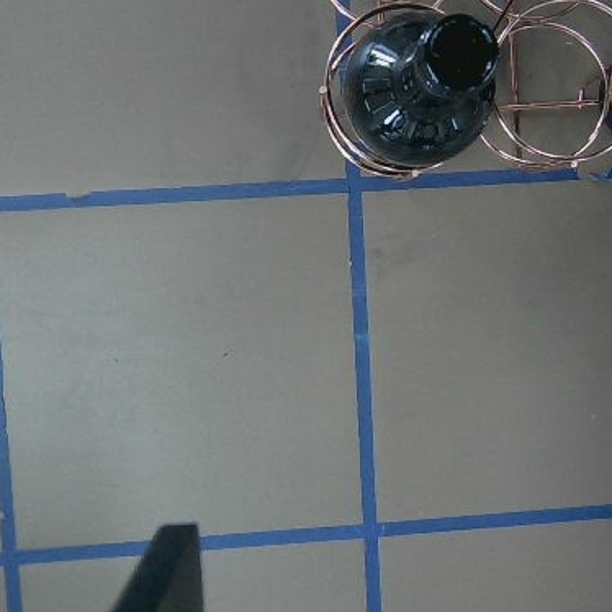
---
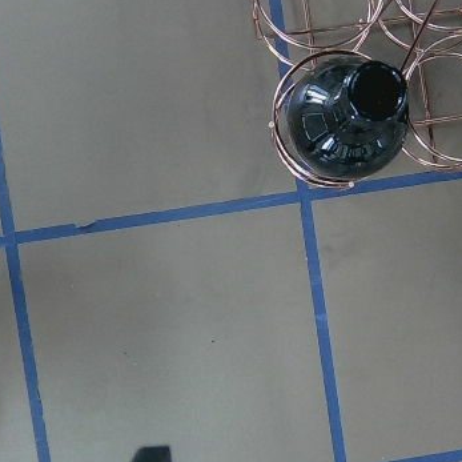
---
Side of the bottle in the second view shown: right.
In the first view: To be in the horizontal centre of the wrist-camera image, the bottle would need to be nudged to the left.
